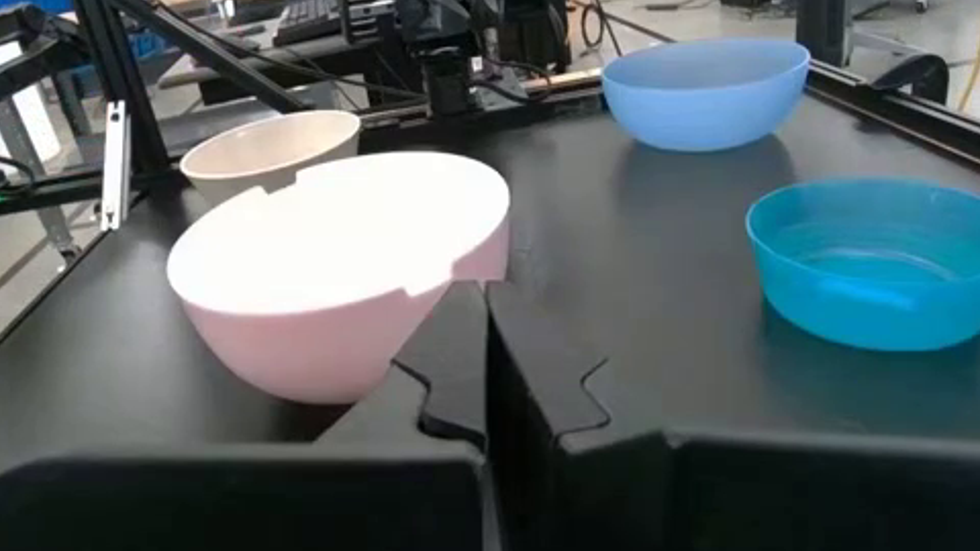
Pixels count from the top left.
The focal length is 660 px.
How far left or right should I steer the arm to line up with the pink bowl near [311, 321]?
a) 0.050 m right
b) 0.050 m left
b) 0.050 m left
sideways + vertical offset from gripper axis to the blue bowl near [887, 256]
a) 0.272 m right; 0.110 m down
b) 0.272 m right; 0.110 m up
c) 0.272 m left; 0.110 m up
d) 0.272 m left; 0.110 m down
a) 0.272 m right; 0.110 m down
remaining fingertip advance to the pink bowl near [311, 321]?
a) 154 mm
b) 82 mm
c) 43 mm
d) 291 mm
a) 154 mm
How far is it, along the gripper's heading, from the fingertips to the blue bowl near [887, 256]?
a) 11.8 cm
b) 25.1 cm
b) 25.1 cm
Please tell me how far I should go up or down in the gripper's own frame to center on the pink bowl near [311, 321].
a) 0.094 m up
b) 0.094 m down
b) 0.094 m down
